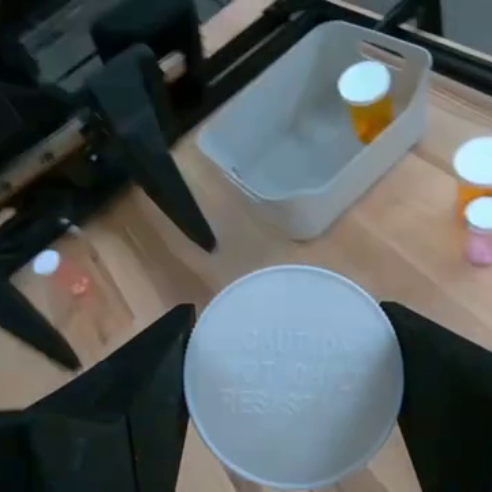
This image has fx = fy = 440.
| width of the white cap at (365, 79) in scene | 4.7 cm |
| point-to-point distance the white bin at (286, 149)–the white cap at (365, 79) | 11.4 cm |
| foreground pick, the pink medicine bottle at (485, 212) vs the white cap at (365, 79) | the pink medicine bottle |
